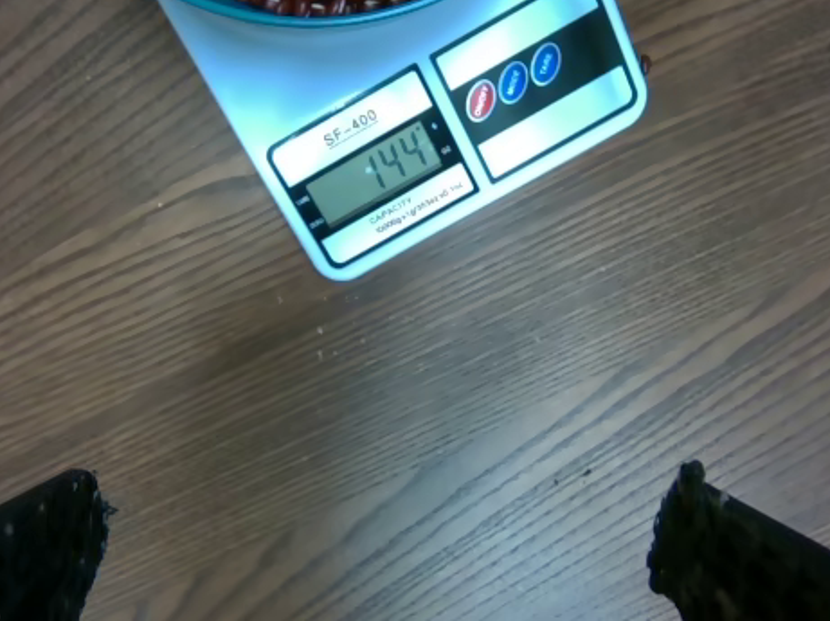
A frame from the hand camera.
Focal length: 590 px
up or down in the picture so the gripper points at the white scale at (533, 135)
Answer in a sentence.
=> As shown by the wrist cam, the gripper reaches the white scale at (533, 135) in aim by moving up.
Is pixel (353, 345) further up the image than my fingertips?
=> Yes.
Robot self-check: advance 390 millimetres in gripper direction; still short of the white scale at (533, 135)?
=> No
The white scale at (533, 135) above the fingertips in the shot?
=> Yes.
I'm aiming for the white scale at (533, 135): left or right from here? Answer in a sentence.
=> The side of the gripper that the white scale at (533, 135) is on is the right.
